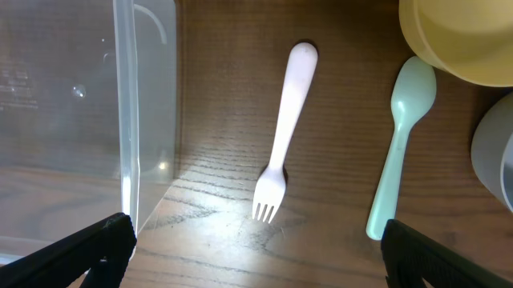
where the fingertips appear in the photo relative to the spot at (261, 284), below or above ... above
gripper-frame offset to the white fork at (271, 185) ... right: 0.014 m, down: 0.055 m, forward: 0.117 m
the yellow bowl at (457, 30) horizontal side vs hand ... right
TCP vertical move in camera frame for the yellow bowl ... up
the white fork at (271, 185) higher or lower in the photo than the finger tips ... higher
